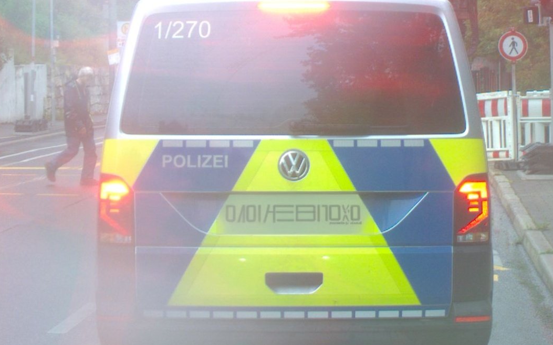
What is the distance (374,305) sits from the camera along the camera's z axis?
7898 millimetres

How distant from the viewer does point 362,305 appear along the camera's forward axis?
7.90 meters

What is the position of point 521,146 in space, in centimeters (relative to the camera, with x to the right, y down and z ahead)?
(373, -40, 2742)

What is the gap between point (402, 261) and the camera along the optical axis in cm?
791

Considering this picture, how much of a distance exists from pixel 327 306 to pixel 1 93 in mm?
39195

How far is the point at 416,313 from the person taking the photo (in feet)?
25.9

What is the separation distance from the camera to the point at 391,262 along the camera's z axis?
791 centimetres

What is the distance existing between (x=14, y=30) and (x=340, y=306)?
1522 inches

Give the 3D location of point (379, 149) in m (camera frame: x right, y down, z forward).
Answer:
(0.45, -0.10, 7.88)

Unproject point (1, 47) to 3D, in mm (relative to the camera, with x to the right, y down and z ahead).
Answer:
(-6934, -3129, 45428)

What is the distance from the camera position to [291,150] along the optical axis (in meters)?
7.87

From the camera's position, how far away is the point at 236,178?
7913 millimetres

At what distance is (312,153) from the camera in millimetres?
7879

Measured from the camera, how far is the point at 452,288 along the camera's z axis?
7893 millimetres
